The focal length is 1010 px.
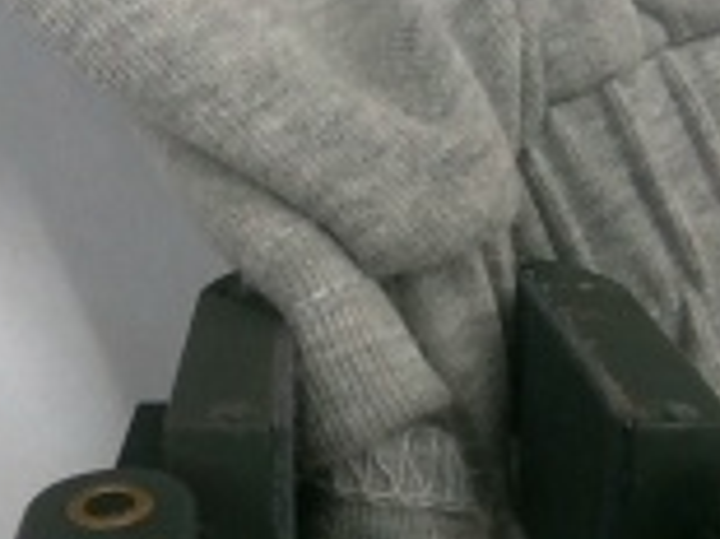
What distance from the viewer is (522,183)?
0.09m

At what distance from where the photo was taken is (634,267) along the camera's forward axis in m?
0.10

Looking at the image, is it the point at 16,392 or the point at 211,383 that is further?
the point at 16,392

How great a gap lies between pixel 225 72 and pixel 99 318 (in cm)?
4.1

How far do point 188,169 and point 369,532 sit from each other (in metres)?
0.04

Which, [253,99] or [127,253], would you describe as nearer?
[253,99]

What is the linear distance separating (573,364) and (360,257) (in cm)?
2.1

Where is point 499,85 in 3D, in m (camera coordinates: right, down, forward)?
(0.013, -0.017, 0.098)

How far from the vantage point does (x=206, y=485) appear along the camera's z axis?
7.1 cm

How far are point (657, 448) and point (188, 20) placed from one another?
5.2cm

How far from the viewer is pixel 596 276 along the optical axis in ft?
0.30

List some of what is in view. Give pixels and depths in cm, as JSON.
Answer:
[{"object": "garment", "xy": [648, 58], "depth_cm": 10.4}]

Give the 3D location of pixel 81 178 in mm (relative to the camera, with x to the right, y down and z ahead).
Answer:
(-34, -11, 122)

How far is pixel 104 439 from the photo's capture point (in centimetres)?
11.1

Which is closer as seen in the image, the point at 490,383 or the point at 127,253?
the point at 490,383

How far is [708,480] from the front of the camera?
7.1cm

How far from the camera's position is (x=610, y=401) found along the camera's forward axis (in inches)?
2.83

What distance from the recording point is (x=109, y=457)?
0.361 feet
